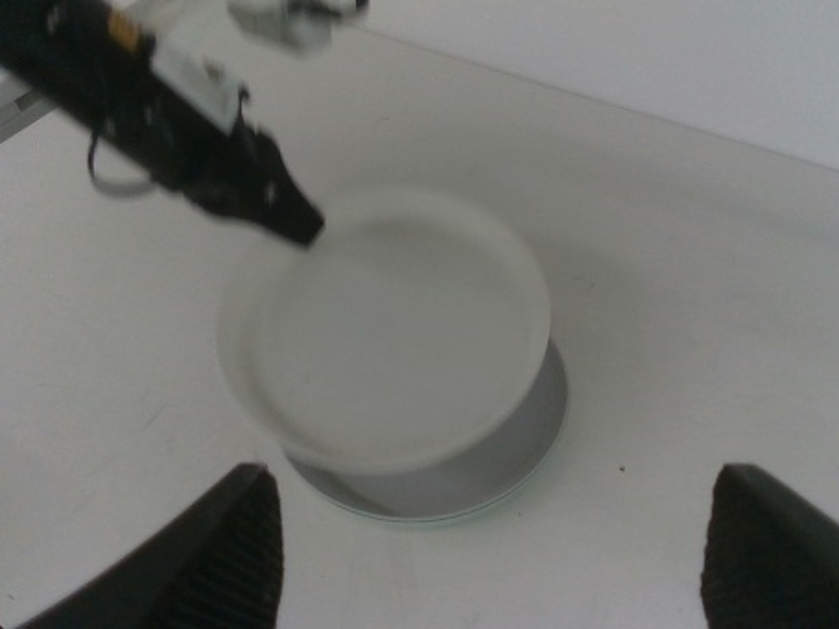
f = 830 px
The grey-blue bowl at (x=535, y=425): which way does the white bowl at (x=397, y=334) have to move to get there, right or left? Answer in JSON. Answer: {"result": "right"}
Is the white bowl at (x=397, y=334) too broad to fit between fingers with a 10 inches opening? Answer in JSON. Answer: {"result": false}
